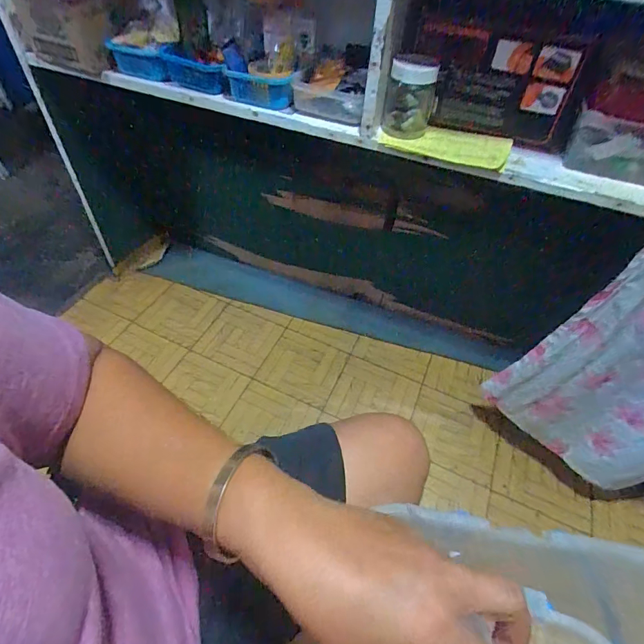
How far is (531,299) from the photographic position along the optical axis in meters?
1.120

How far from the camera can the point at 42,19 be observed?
0.739 meters

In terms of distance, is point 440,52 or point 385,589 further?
point 440,52

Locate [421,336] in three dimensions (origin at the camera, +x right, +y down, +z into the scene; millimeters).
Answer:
(314, 45, 1277)

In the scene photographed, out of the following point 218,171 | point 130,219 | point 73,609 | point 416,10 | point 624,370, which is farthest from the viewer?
point 130,219

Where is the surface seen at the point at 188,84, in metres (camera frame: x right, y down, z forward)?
(-0.247, -0.438, 0.746)

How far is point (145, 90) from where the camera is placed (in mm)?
782

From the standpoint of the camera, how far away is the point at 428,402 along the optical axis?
1090mm

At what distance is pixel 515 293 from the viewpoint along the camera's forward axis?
1.133m

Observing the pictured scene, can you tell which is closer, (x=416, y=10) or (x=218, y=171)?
(x=416, y=10)

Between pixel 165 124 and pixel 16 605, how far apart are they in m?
0.952

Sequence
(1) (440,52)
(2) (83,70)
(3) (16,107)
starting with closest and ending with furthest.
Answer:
(1) (440,52) < (2) (83,70) < (3) (16,107)

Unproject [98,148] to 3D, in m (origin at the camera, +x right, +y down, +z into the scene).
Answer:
(-0.574, -0.447, 1.038)

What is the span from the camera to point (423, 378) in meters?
1.127

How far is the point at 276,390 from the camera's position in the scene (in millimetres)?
1091

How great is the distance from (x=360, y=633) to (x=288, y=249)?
1171 mm

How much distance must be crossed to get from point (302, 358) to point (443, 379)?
0.402 metres

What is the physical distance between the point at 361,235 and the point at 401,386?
439 millimetres

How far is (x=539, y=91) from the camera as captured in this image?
0.598 metres

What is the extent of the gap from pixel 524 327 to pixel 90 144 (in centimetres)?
124.8

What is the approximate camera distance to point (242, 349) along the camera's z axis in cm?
118.0

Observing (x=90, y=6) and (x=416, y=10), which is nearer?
(x=416, y=10)

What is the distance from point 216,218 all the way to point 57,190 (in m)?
0.999
